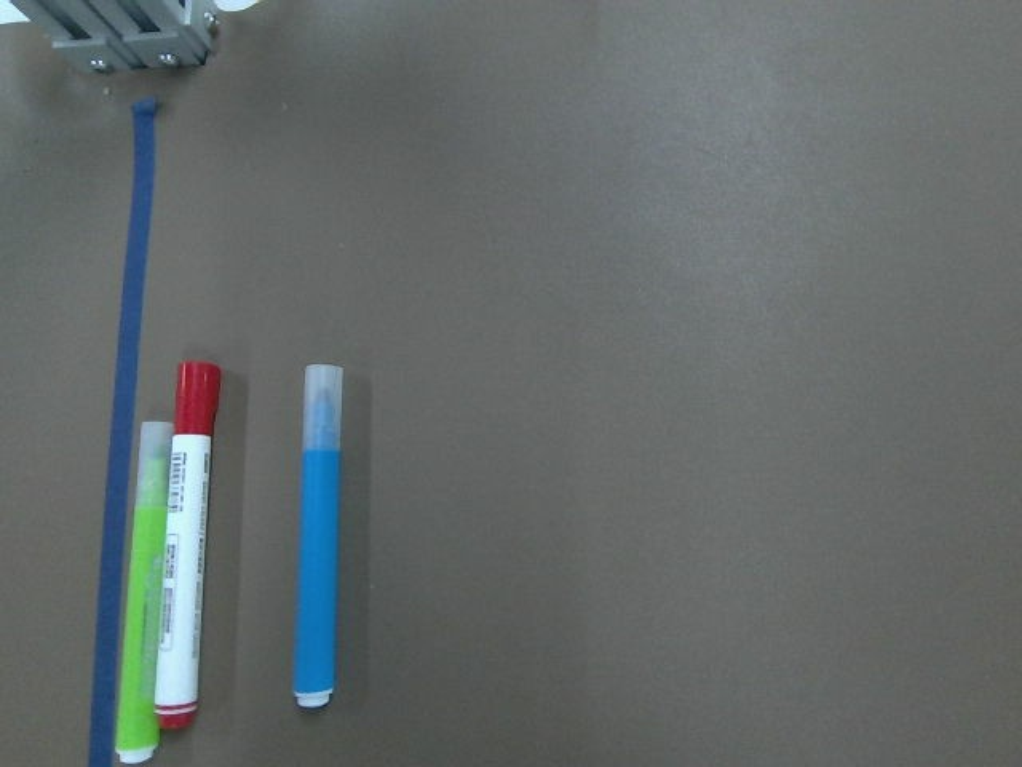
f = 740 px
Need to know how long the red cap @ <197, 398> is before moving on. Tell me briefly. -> Maybe 3.0 centimeters.
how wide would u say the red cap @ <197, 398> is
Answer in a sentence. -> I'd say 1.6 centimeters.
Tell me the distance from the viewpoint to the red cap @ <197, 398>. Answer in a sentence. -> That's 31.0 centimeters.
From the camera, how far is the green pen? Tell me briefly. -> Maybe 28.9 centimeters.
